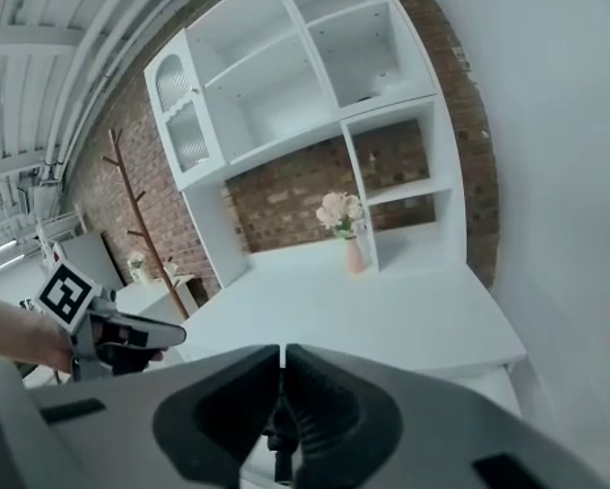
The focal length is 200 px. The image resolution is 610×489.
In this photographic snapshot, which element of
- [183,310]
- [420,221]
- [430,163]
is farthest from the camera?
[183,310]

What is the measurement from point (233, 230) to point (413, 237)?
87.3 centimetres

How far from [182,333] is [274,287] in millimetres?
571

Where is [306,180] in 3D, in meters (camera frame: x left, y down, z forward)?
(-0.012, -0.298, 0.908)

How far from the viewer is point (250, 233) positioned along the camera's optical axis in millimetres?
1104

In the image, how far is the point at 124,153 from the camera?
1189 mm

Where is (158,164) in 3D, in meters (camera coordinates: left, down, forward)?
(1.013, -0.569, 1.125)

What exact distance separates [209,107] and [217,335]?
0.802 m

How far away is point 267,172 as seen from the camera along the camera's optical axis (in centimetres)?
94.5

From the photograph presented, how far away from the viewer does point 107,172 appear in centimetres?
134.8

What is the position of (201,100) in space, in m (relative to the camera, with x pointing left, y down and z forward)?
(0.360, -0.526, 0.570)

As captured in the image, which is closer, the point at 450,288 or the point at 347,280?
the point at 450,288

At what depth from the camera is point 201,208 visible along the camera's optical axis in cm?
84.9

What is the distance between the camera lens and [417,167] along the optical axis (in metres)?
0.757

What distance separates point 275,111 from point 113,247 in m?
2.450

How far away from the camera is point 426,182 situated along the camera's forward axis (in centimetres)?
63.3

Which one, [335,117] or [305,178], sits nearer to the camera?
[335,117]

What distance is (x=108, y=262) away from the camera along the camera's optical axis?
1.745 m

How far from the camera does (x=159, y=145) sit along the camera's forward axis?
1.064 m

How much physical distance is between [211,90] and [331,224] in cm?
66.5

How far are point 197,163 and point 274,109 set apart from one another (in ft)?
1.289

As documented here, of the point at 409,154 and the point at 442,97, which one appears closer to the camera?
the point at 442,97

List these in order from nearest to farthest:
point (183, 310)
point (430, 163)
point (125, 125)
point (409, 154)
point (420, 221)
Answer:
1. point (430, 163)
2. point (409, 154)
3. point (420, 221)
4. point (183, 310)
5. point (125, 125)
